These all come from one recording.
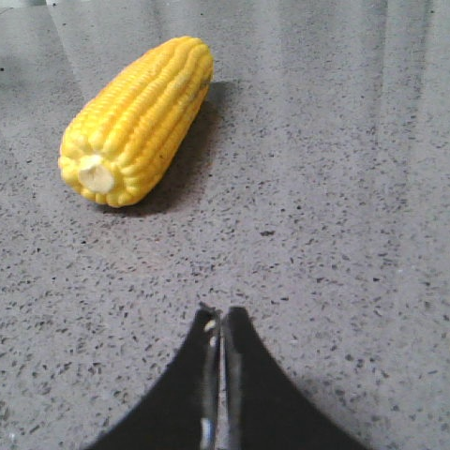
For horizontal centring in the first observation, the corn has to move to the right.
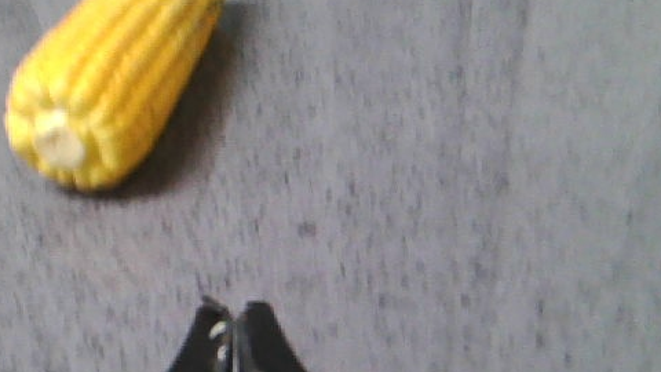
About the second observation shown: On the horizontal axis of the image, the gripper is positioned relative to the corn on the right.
